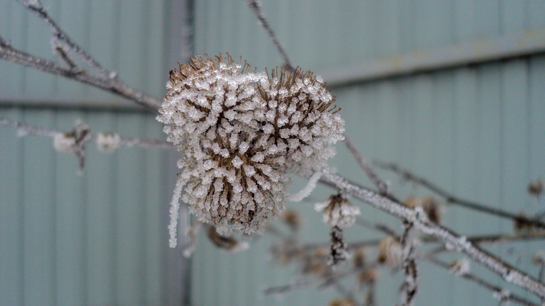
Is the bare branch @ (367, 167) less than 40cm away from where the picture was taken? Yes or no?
Yes.
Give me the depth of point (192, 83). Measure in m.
Approx. 0.117m.
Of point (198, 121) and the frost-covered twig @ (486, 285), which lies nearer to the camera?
Point (198, 121).
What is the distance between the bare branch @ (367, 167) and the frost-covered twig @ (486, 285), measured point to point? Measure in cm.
Approx. 8.4cm.
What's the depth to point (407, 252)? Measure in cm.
Approx. 17.2cm.
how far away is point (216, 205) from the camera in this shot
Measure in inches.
Approx. 4.5in.
